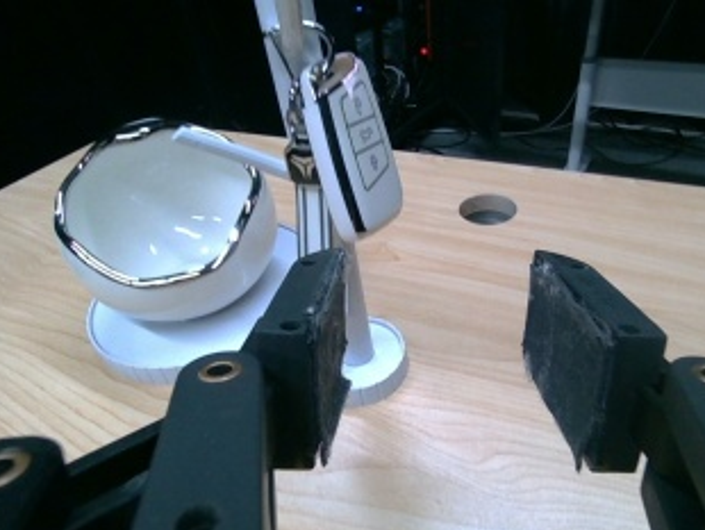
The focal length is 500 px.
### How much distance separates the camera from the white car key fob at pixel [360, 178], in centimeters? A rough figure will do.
Close to 19 centimeters.

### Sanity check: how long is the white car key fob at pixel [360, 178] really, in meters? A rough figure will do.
0.06 meters end to end.

